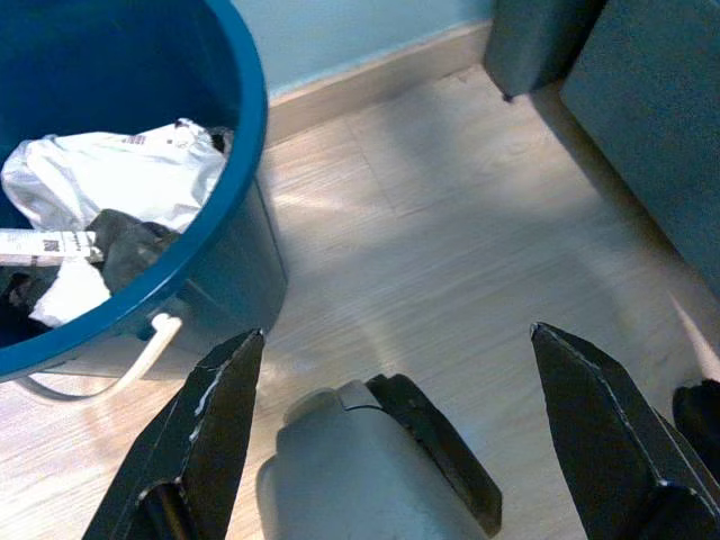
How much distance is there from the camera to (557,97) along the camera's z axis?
0.65 metres

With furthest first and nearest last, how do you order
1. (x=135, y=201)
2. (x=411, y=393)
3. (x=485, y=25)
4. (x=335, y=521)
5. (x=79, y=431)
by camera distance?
(x=485, y=25)
(x=79, y=431)
(x=135, y=201)
(x=411, y=393)
(x=335, y=521)

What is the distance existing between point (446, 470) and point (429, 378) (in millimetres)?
333

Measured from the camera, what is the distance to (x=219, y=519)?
8.1 centimetres

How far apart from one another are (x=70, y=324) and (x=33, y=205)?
26.1 cm

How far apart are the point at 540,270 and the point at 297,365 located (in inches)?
12.30

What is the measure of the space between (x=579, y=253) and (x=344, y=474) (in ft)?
1.65

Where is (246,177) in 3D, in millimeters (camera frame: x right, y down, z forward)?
(-65, -53, 261)

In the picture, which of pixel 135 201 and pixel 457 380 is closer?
pixel 135 201

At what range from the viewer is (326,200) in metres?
0.60

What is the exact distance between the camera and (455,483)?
190 millimetres

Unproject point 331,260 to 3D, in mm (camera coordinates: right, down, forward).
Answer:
(-39, -12, 569)

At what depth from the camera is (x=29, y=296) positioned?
40.9cm

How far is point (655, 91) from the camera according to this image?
0.45 meters

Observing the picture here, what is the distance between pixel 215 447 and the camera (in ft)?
0.26

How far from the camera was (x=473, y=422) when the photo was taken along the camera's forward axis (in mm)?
498

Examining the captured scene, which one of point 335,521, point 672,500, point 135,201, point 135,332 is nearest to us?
point 672,500

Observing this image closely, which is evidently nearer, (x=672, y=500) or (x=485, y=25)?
(x=672, y=500)

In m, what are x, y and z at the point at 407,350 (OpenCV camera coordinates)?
(0.051, 0.091, 0.529)

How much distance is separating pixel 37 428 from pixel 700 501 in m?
0.61

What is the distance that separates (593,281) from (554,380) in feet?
1.69

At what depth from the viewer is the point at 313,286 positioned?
1.827 feet

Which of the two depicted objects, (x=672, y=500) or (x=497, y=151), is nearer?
(x=672, y=500)
